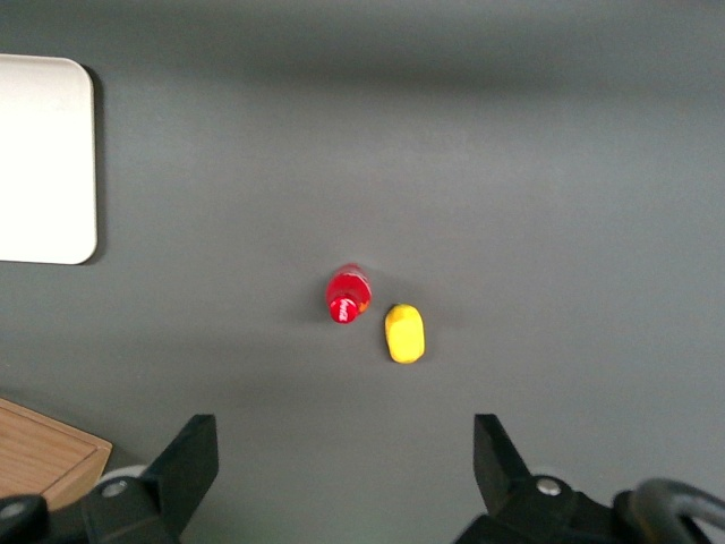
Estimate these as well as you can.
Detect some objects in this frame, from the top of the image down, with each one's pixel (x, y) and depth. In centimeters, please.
- white tray: [48, 198], 58.2 cm
- red bottle: [348, 291], 44.1 cm
- yellow object: [403, 323], 56.6 cm
- wooden box: [40, 453], 55.5 cm

